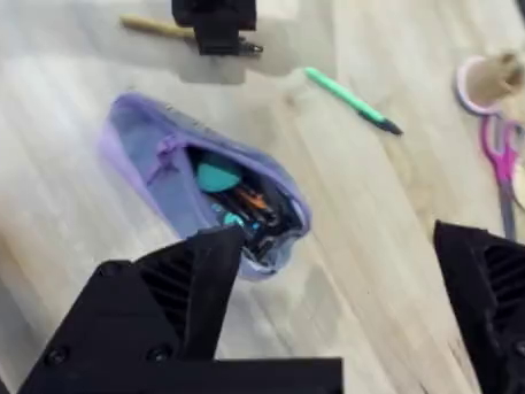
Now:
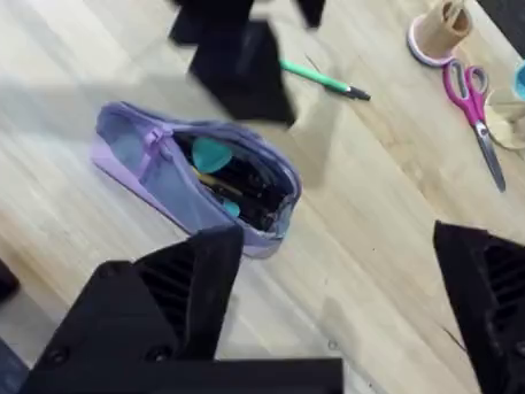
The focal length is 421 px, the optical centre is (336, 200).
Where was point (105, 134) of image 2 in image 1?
[118, 124]
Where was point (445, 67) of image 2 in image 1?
[486, 116]
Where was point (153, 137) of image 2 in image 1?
[164, 146]
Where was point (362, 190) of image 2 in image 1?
[371, 229]
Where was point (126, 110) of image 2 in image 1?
[144, 106]
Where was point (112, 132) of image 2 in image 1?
[125, 124]
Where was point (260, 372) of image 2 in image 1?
on the gripper
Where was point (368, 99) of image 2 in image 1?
[399, 134]
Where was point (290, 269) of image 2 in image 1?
[279, 298]
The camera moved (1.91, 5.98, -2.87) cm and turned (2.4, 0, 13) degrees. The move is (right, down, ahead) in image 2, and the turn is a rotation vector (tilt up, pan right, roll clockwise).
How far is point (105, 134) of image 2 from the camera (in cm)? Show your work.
Same point in image 1: (118, 124)
Lens distortion: small
With the camera's turn undone = (118, 124) rotated by (-2.4, 0, -13) degrees = (109, 193)
Parallax in y = 193 - 134 = 59 px
Pixels from centre = 193 - 200 = -7 px
Depth = (focal length × move down - pixels from centre × move ahead) / parallax = (421 × 5.98 - (-7) × (-2.87)) / 59 = (2517.58 - 20.09) / 59 = 2497.49 / 59 = 42.3 cm
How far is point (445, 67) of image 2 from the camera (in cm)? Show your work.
Same point in image 1: (486, 116)
Lens distortion: small
With the camera's turn undone = (486, 116) rotated by (-2.4, 0, -13) degrees = (464, 103)
Parallax in y = 103 - 67 = 36 px
Pixels from centre = 103 - 200 = -97 px
Depth = (focal length × move down - pixels from centre × move ahead) / parallax = (421 × 5.98 - (-97) × (-2.87)) / 36 = (2517.58 - 278.39) / 36 = 2239.19 / 36 = 62.2 cm
